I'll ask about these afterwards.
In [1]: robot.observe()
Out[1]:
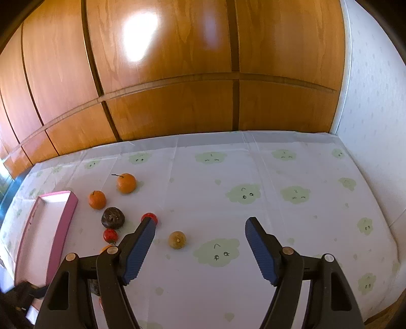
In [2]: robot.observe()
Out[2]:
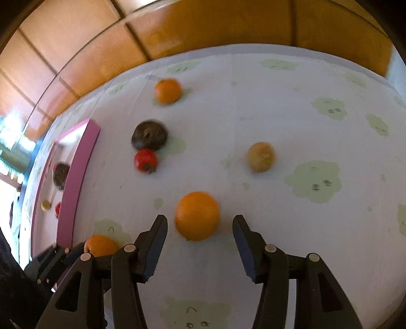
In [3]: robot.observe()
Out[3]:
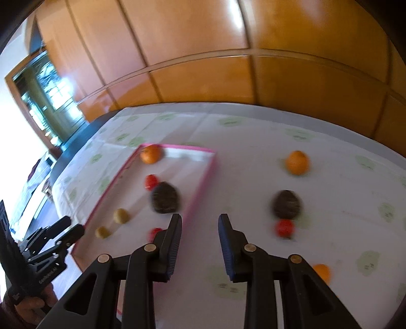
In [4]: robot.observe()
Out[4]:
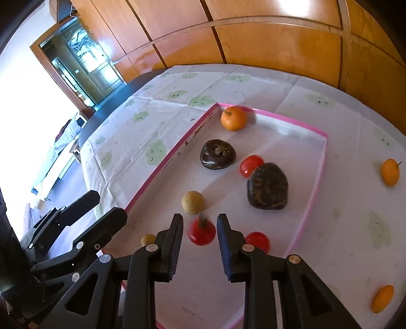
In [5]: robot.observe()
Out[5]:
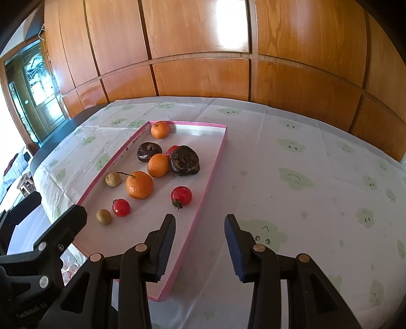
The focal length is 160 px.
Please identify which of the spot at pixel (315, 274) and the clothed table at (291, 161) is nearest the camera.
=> spot at pixel (315, 274)
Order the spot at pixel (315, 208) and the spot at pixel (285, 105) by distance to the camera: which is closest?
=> spot at pixel (315, 208)
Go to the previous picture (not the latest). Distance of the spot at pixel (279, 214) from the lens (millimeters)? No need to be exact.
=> 154
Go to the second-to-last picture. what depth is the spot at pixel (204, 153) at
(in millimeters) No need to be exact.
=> 201
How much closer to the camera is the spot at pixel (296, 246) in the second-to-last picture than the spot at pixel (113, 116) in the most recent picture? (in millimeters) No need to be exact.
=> 360
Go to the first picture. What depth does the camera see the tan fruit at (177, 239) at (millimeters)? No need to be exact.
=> 206
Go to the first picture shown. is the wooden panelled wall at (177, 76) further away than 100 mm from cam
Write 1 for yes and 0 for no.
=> 1
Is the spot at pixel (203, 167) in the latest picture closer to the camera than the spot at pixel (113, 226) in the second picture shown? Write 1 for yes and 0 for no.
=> 0
